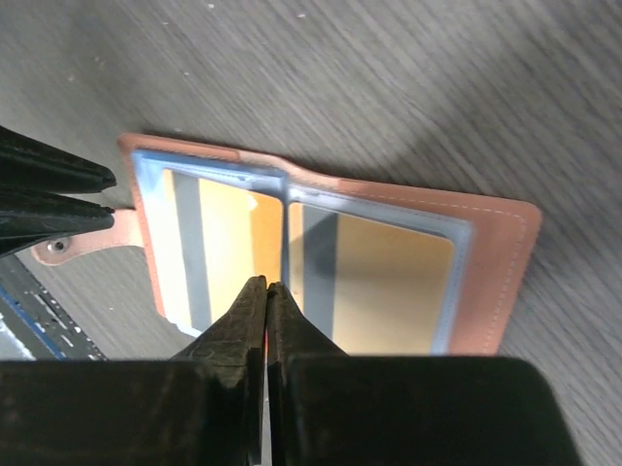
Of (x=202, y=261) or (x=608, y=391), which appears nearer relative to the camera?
(x=608, y=391)

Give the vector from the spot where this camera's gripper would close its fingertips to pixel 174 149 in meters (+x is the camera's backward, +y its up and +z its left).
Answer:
(-0.018, 0.054, 0.039)

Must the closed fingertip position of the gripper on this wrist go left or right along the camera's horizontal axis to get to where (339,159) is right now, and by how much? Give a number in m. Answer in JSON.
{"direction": "right", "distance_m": 0.025}

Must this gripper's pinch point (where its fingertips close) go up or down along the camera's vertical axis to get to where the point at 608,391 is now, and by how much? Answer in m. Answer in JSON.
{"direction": "down", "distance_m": 0.030}

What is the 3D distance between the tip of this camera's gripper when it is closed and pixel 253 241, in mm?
24

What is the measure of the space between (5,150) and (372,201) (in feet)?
0.413

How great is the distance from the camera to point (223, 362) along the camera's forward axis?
0.251 ft

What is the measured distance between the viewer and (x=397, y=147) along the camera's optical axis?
0.131 meters

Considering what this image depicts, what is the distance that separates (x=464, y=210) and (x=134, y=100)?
132 millimetres

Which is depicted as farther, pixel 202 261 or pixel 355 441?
pixel 202 261

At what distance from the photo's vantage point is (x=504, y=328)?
5.68 inches

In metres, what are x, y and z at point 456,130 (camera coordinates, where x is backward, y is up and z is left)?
(-0.121, 0.029, -0.040)

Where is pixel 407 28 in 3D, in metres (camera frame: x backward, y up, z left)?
(-0.115, 0.054, -0.025)

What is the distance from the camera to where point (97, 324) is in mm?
277

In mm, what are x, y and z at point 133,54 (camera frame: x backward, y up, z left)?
(-157, 69, 68)

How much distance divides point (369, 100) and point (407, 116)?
0.012 meters

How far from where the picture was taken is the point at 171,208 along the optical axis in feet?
0.577

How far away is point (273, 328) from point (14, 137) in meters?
0.118

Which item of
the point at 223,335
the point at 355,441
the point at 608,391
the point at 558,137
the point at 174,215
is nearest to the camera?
the point at 355,441

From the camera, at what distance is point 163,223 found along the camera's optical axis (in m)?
0.183

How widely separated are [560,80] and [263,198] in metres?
0.094

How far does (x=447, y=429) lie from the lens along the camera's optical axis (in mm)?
32

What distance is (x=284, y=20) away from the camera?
127 millimetres

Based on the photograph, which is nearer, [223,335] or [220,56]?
[223,335]

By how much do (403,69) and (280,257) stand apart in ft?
0.257

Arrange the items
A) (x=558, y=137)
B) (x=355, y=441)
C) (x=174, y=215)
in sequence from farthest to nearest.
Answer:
1. (x=174, y=215)
2. (x=558, y=137)
3. (x=355, y=441)

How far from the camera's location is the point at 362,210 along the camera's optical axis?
0.141 metres
